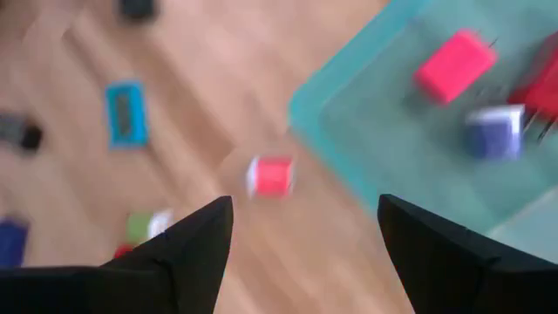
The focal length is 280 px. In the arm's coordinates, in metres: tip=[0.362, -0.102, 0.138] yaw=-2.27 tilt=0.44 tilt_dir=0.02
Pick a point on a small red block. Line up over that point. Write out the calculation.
Small red block: at (270, 174)
Spot straight below the gripper: (346, 173)
Offset right in the image ~ -0.060 m
Offset up in the image ~ -0.001 m
Image right, in the arm's axes = (cos(yaw), sin(yaw)) = (cos(-2.27), sin(-2.27)) = (-0.644, -0.765)
Image up, in the arm's axes = (-sin(yaw), cos(yaw)) = (0.765, -0.644)
Move = offset right * image right + offset up * image up = -0.060 * (-0.644, -0.765) + (-0.001) * (0.765, -0.644) = (0.038, 0.047) m
New position = tip + move = (0.362, -0.102) + (0.038, 0.047) = (0.400, -0.055) m
Distance to move = sqrt(0.038**2 + 0.047**2) = 0.060 m
Lined up already (within 0.02 m)? 0.060 >= 0.02, so no
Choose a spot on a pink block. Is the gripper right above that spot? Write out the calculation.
Pink block: at (453, 63)
Spot straight below the gripper: (346, 173)
Offset right in the image ~ 0.074 m
Offset up in the image ~ 0.081 m
Image right, in the arm's axes = (cos(yaw), sin(yaw)) = (cos(-2.27), sin(-2.27)) = (-0.644, -0.765)
Image up, in the arm's axes = (-sin(yaw), cos(yaw)) = (0.765, -0.644)
Move = offset right * image right + offset up * image up = 0.074 * (-0.644, -0.765) + 0.081 * (0.765, -0.644) = (0.014, -0.109) m
New position = tip + move = (0.362, -0.102) + (0.014, -0.109) = (0.376, -0.211) m
Distance to move = sqrt(0.014**2 + (-0.109)**2) = 0.110 m
Lined up (within 0.02 m)? 0.110 >= 0.02, so no
